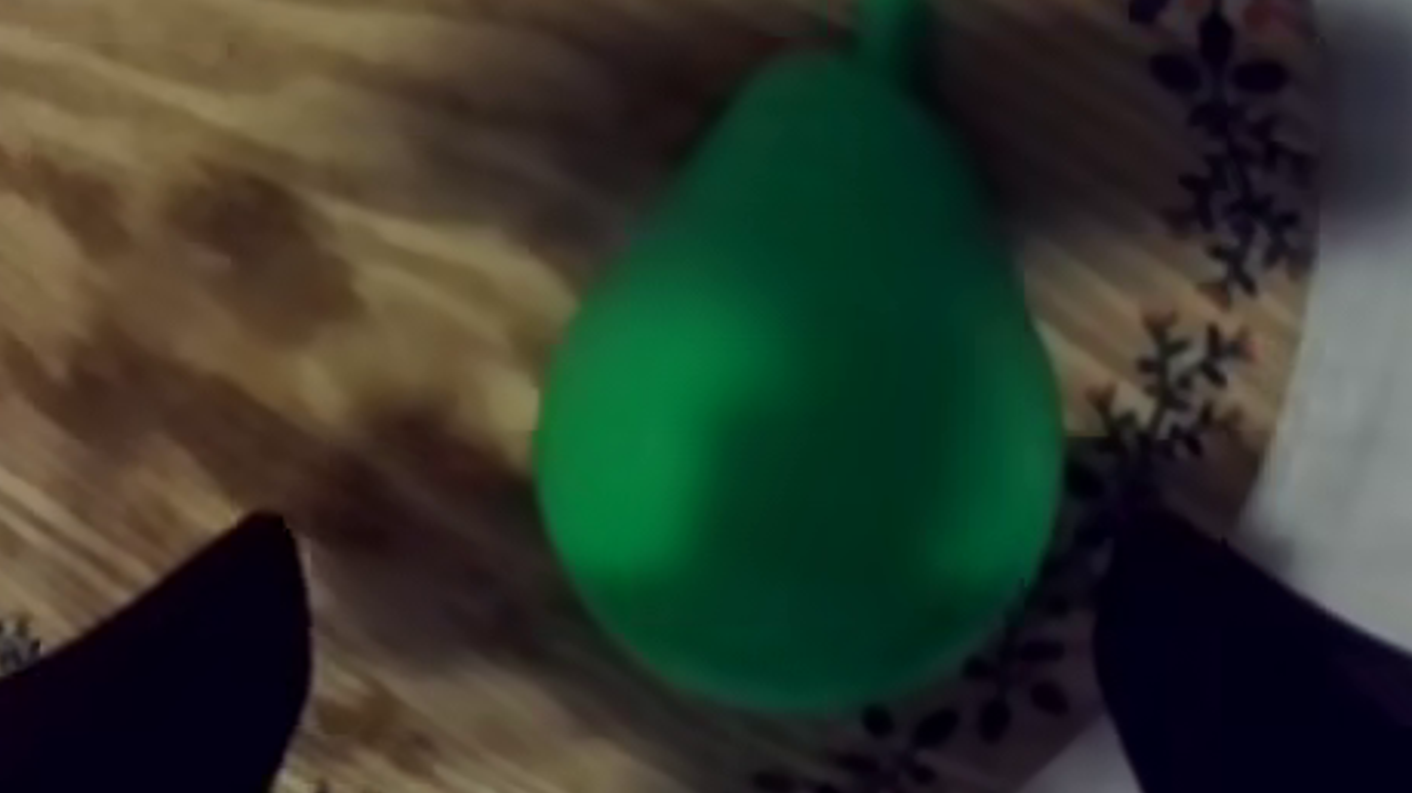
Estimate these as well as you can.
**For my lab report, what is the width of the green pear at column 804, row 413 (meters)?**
0.064 meters.

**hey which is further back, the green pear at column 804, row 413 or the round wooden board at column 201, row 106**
The round wooden board.

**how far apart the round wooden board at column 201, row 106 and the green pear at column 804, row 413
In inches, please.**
5.1 inches.

